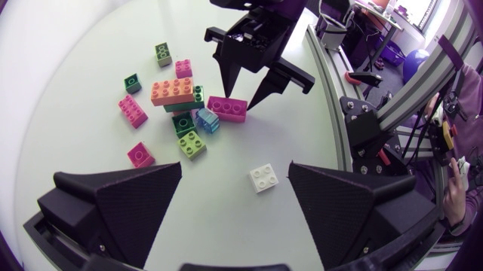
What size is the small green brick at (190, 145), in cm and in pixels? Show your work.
True size ≈ 2.9 cm
Opposite edges: (183, 151), (200, 139)
Apparent size = √((200 - 183)² + (151 - 139)²) = 21 px
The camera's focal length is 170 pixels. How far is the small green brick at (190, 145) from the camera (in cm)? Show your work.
Depth = focal length · true size / apparent size = 170 · 2.9 / 21 = 23.5 cm
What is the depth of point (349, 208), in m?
0.050
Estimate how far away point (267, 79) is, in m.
0.210
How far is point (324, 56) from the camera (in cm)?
32.7
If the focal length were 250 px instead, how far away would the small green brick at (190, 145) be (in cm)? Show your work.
Depth = focal length · true size / apparent size = 250 · 2.9 / 21 = 34.5 cm
